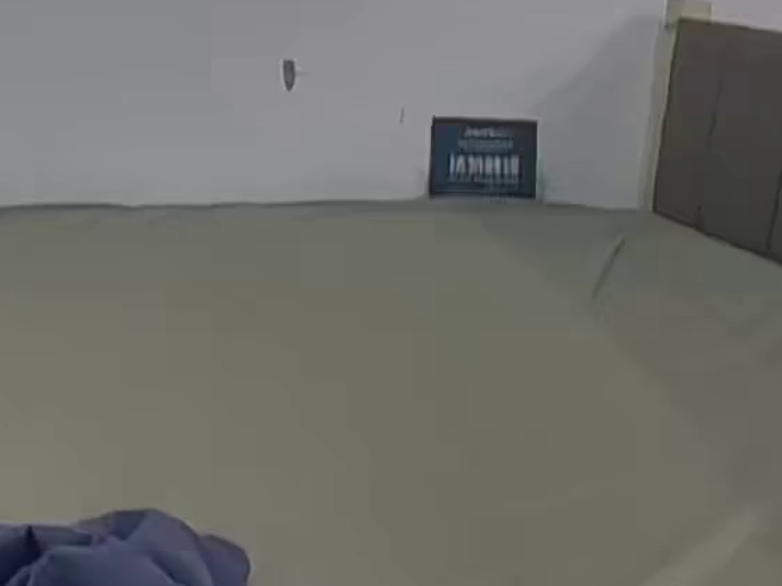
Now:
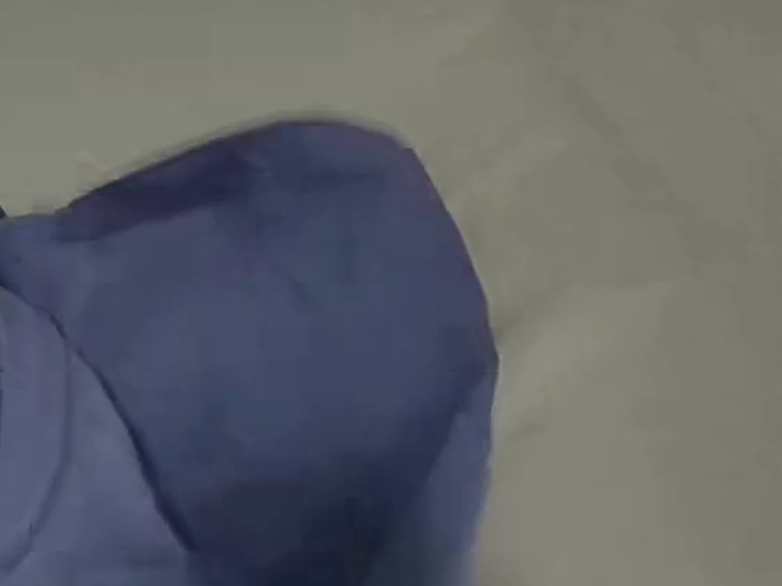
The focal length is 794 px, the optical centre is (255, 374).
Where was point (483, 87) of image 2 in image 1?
[725, 561]
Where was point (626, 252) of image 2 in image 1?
out of view
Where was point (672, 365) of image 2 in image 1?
out of view
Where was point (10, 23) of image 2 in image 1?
[319, 414]
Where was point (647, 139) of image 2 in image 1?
out of view
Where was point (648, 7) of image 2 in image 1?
out of view
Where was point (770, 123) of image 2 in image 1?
out of view
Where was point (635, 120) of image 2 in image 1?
out of view
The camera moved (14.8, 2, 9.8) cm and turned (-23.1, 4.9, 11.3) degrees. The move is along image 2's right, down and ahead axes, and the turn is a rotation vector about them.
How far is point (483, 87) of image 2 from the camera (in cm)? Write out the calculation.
In image 1: (725, 561)
Lens distortion: too large to triangulate
Depth by eye ≈ 37.4 cm
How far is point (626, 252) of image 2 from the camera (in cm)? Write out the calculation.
In image 1: out of view, so can't triangulate
Depth by eye ≈ 29.1 cm
